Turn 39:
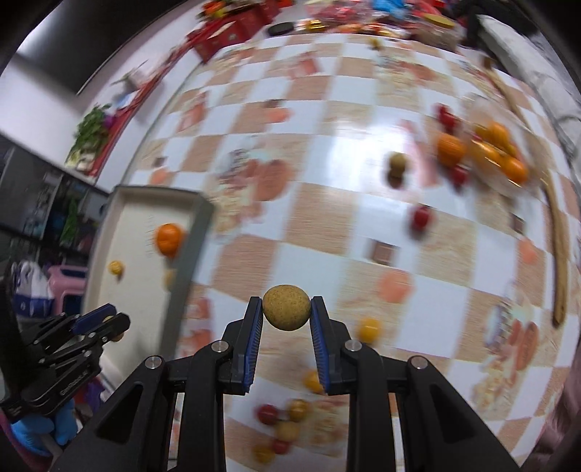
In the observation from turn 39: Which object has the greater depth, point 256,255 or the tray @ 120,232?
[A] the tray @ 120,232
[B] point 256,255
A

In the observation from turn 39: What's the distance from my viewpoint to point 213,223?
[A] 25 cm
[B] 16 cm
A

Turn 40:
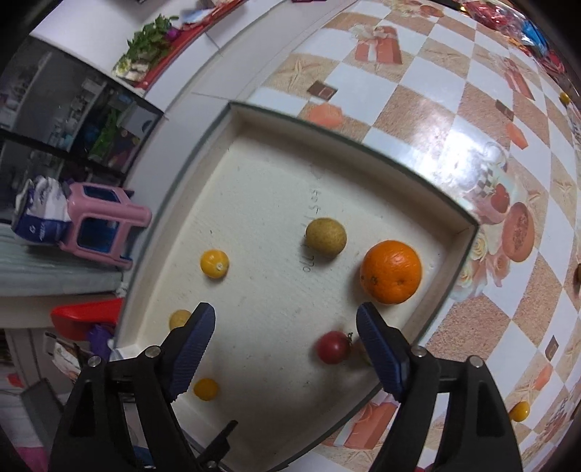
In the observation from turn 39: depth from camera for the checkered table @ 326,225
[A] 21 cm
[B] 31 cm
A

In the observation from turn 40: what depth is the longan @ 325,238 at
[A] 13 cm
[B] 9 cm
A

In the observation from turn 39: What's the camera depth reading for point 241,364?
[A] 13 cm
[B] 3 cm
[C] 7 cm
C

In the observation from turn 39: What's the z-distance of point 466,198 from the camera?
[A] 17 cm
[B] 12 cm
A

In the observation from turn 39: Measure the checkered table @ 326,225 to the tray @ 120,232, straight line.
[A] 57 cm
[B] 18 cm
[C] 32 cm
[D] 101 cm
C

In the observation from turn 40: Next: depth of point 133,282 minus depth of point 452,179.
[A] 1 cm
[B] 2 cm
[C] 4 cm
C

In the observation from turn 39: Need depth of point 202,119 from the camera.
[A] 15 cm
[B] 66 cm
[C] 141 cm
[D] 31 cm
D

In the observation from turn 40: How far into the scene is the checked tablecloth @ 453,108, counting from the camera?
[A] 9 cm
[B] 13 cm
B

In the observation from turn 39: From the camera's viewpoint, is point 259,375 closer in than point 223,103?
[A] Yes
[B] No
A

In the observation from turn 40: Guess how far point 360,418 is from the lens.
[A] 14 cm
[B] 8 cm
A

